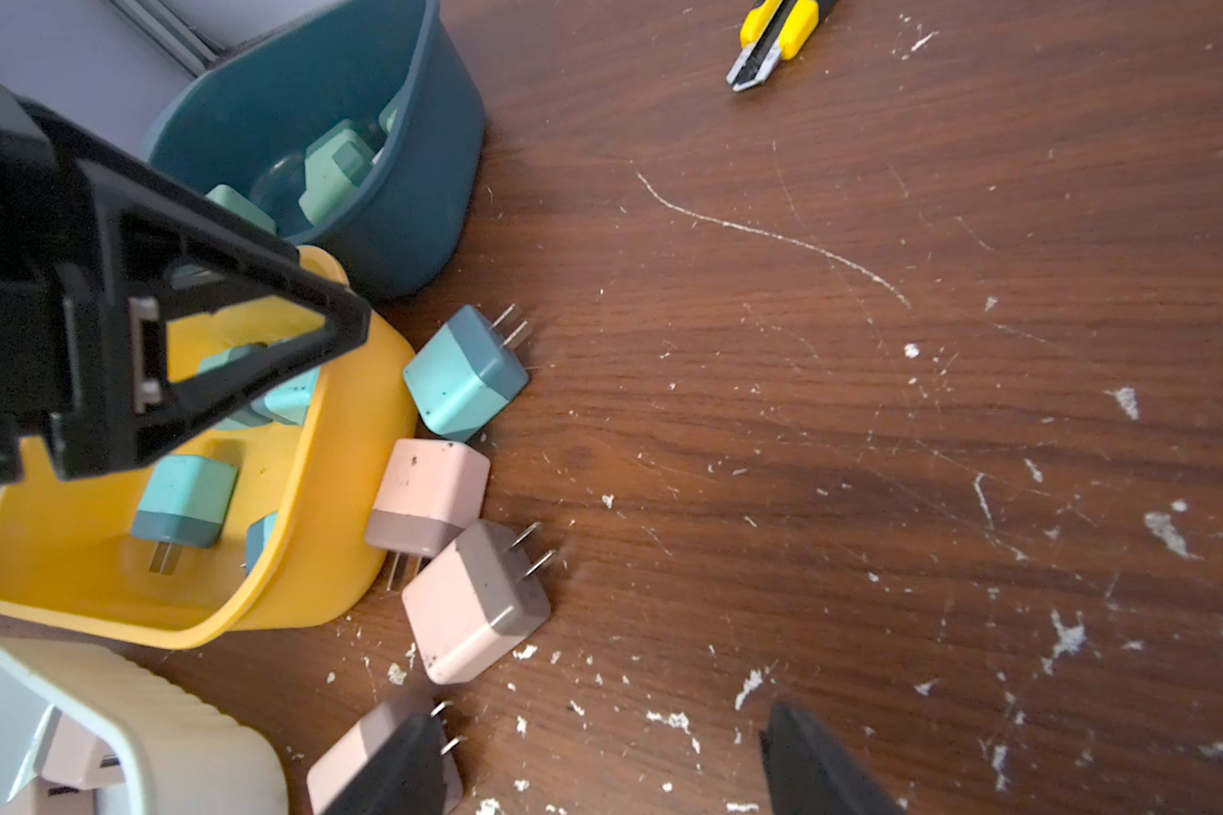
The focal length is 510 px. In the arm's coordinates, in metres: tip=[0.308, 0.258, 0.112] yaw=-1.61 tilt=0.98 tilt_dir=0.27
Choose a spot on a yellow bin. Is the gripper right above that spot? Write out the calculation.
Yellow bin: at (62, 558)
Spot straight below the gripper: (706, 731)
Gap right in the image ≈ -0.390 m
Gap up in the image ≈ 0.085 m
Image right, in the arm's axes = (cos(yaw), sin(yaw)) = (cos(-1.61), sin(-1.61)) = (-0.039, -0.999)
Image up, in the arm's axes = (-sin(yaw), cos(yaw)) = (0.999, -0.039)
Move = gap right * image right + gap up * image up = -0.390 * (-0.039, -0.999) + 0.085 * (0.999, -0.039) = (0.100, 0.386) m
Goal = tip + move = (0.308, 0.258) + (0.100, 0.386) = (0.408, 0.644) m
Length of the move = sqrt(0.100^2 + 0.386^2) = 0.399 m
Lined up (within 0.02 m)? 0.399 >= 0.02, so no
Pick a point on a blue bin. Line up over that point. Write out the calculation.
Blue bin: at (322, 74)
Spot straight below the gripper: (706, 731)
Gap right in the image ≈ -0.201 m
Gap up in the image ≈ 0.356 m
Image right, in the arm's axes = (cos(yaw), sin(yaw)) = (cos(-1.61), sin(-1.61)) = (-0.039, -0.999)
Image up, in the arm's axes = (-sin(yaw), cos(yaw)) = (0.999, -0.039)
Move = gap right * image right + gap up * image up = -0.201 * (-0.039, -0.999) + 0.356 * (0.999, -0.039) = (0.363, 0.187) m
Goal = tip + move = (0.308, 0.258) + (0.363, 0.187) = (0.671, 0.445) m
Length of the move = sqrt(0.363^2 + 0.187^2) = 0.408 m
Already lined up (within 0.02 m)? 0.408 >= 0.02, so no
